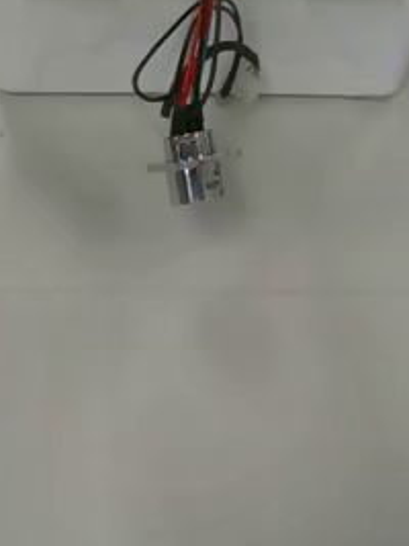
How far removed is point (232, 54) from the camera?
43.4 centimetres

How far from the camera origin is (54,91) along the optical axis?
1.502ft

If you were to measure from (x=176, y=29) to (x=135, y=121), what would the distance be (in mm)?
59

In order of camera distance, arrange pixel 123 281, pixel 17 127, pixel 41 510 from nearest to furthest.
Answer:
pixel 41 510 → pixel 123 281 → pixel 17 127

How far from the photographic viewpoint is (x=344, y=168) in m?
0.44

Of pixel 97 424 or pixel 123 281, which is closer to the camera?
pixel 97 424

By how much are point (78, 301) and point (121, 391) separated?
0.05 m

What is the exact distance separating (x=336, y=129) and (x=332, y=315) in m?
0.13

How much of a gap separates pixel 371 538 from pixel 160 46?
0.27 m

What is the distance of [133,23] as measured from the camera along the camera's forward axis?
41.8 centimetres

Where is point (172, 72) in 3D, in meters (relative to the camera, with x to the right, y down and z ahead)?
(-0.018, -0.110, 0.445)

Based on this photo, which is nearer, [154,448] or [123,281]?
[154,448]

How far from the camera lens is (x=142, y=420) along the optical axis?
0.34m

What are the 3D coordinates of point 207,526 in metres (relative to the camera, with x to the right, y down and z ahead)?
(0.001, 0.102, 0.318)

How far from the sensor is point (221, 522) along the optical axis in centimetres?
31.9

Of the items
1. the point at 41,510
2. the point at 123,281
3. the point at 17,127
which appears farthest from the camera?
the point at 17,127

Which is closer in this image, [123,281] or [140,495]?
[140,495]

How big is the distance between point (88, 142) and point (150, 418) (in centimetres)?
17.3

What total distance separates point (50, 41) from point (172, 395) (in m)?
0.20

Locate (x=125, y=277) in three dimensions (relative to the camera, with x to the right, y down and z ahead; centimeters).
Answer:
(-3.9, 0.2, 39.1)

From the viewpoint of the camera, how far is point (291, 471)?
0.34m

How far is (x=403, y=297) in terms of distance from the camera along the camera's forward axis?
39.4 cm

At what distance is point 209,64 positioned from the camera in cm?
40.8
